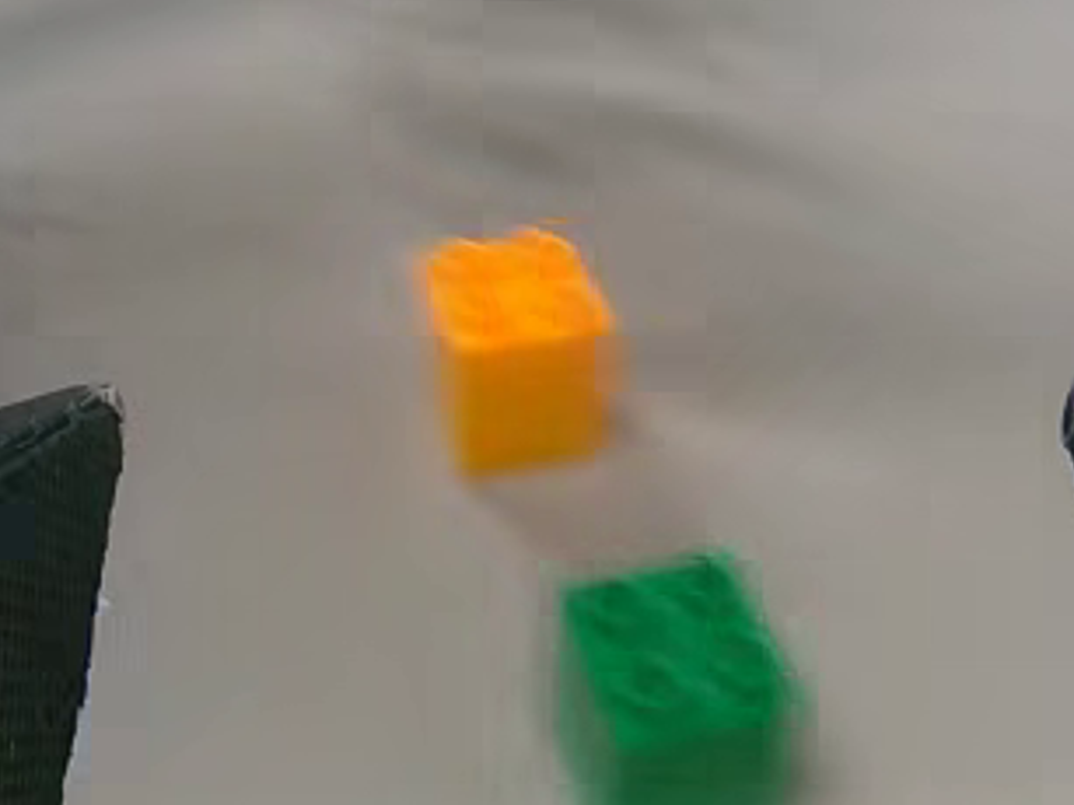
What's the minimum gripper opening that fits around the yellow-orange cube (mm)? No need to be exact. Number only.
33
